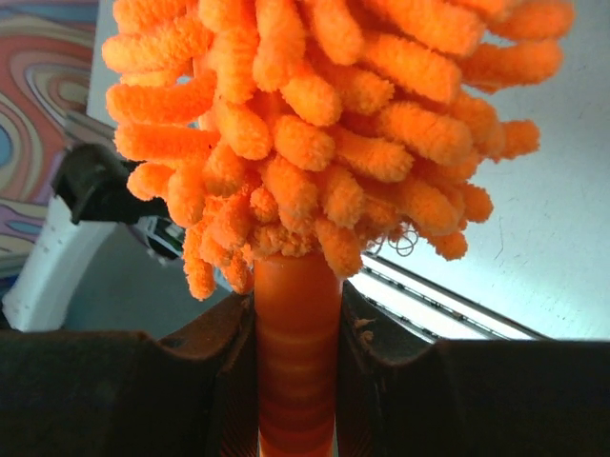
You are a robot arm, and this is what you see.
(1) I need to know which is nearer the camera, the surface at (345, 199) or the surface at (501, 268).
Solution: The surface at (345, 199).
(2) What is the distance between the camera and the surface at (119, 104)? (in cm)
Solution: 8.4cm.
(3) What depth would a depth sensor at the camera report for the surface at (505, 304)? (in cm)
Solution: 32.6cm.
